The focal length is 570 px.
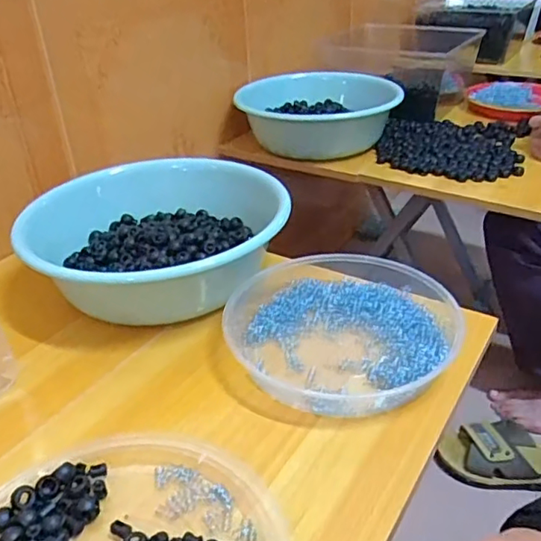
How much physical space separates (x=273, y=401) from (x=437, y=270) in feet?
3.716

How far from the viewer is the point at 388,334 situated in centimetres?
56.9

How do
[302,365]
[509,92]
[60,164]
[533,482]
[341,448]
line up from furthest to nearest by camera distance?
[509,92] > [533,482] > [60,164] > [302,365] > [341,448]

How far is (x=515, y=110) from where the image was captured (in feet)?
3.655

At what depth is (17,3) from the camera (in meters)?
0.680

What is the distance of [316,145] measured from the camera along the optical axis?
3.175ft

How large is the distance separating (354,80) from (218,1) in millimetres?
283

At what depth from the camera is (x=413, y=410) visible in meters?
0.492

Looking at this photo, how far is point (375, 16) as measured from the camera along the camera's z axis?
158.8cm

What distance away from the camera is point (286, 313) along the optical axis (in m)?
0.603

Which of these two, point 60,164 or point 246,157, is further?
point 246,157

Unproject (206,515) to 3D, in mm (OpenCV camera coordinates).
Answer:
(-46, 176, 410)

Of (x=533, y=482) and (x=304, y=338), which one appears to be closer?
(x=304, y=338)

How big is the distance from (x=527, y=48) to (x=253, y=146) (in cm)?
98.6

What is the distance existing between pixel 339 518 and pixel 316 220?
54.31 inches

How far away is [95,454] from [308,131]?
2.094 feet

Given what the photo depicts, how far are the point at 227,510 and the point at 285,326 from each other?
0.710ft

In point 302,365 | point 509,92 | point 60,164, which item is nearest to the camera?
point 302,365

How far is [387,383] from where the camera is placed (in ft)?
1.653

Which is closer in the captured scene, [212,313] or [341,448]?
[341,448]

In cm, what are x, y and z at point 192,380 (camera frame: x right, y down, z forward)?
(-7.3, 10.4, 54.1)

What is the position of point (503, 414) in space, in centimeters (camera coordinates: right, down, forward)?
(46.0, 28.4, 110.9)

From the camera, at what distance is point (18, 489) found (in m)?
0.421
